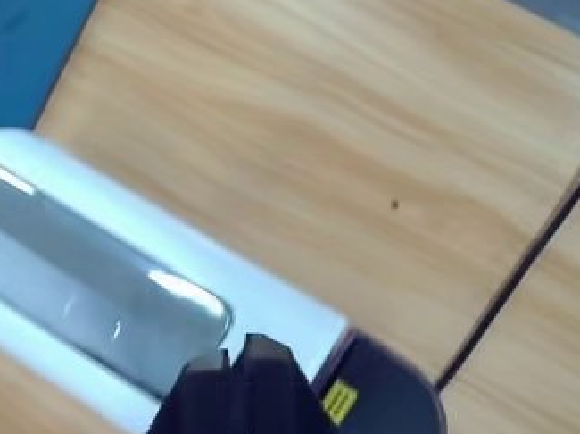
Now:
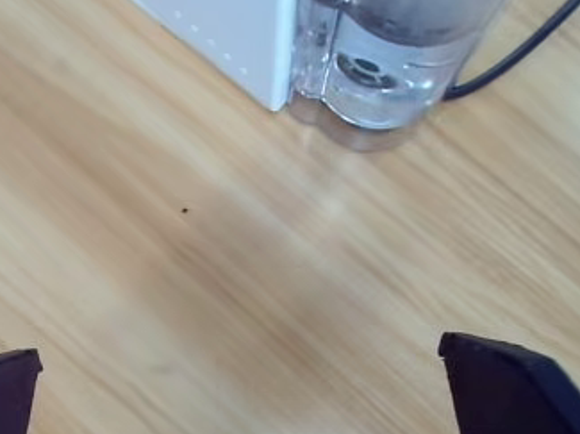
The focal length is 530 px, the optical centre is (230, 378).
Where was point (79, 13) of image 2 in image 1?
hidden
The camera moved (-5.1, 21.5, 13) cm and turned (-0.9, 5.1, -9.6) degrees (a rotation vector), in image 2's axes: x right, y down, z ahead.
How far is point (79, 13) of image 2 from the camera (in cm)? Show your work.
In image 1: hidden, so can't triangulate
Depth by eye ≈ 31.1 cm
